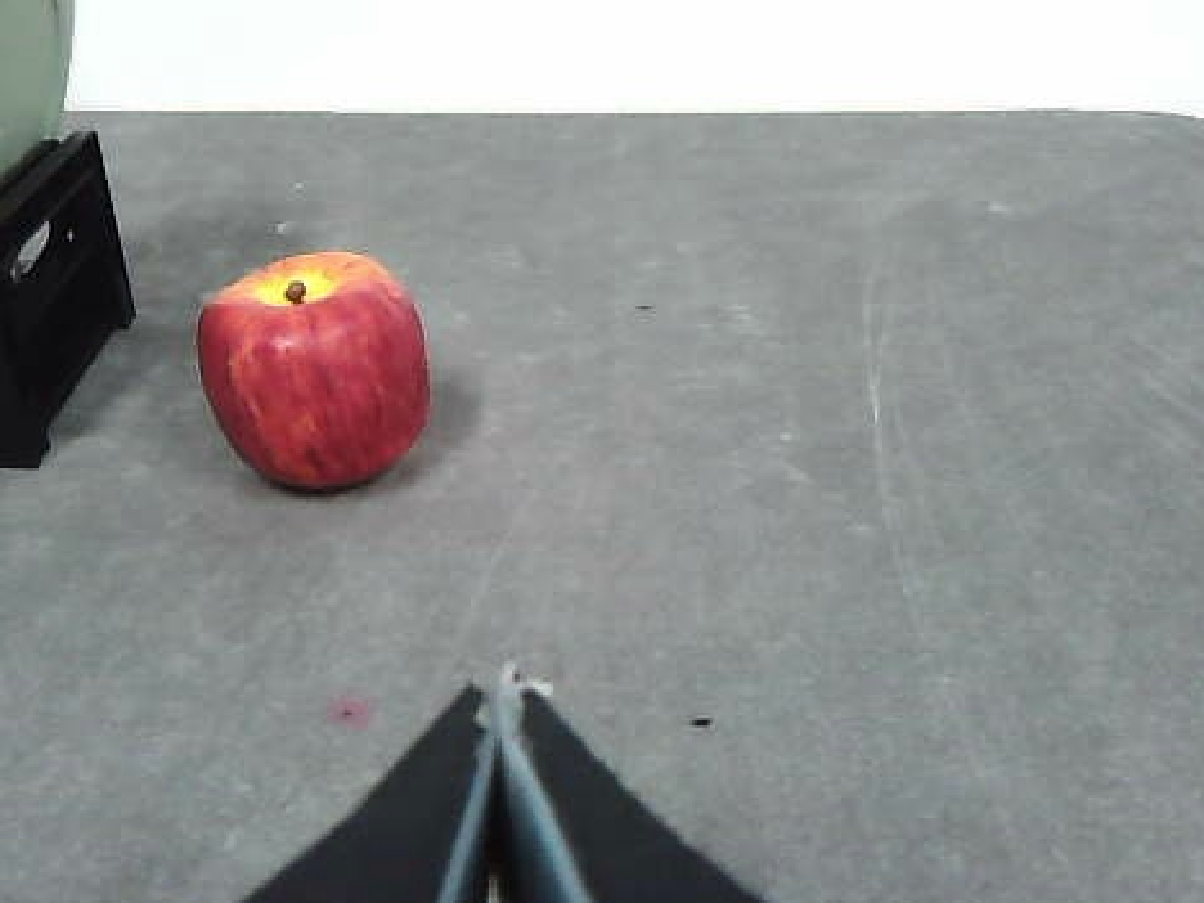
The estimated width of the apple is 6.8cm.
As far as I can tell, the apple is 34.3cm from the camera.
